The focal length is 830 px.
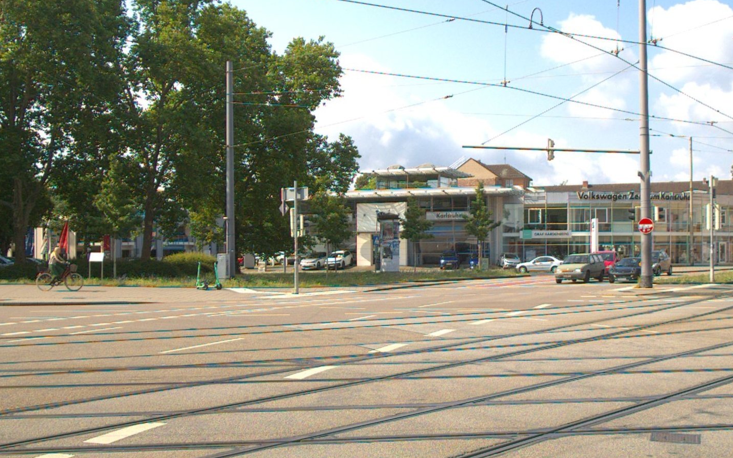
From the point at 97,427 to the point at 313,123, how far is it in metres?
57.3

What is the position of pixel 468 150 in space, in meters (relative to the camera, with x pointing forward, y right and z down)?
(38.32, 4.71, -3.45)

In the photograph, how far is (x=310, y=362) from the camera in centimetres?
1207

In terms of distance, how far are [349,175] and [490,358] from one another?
5074 centimetres

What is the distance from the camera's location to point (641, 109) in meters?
34.2

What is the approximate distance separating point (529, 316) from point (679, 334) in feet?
17.6

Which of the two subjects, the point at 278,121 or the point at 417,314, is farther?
the point at 278,121

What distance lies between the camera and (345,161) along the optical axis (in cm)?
6309

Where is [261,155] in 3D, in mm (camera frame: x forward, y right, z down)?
(59178, -7402, -4928)

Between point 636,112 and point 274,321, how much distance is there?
20792 millimetres

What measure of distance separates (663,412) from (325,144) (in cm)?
5592

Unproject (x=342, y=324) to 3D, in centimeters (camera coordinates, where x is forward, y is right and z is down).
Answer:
(1895, -55, 207)

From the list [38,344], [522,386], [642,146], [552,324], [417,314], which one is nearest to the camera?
[522,386]

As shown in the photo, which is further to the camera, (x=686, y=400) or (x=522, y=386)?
(x=522, y=386)

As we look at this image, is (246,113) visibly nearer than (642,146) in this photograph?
No

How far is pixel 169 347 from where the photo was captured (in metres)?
14.4

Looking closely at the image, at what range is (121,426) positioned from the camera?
7699 mm

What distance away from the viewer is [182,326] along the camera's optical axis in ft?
62.3

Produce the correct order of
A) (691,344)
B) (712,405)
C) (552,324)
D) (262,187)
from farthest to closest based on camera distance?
1. (262,187)
2. (552,324)
3. (691,344)
4. (712,405)

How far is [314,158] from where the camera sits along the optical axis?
59.9 meters

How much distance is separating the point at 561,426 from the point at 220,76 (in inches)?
1861

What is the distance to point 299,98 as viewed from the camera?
200 ft

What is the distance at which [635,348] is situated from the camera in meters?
13.1
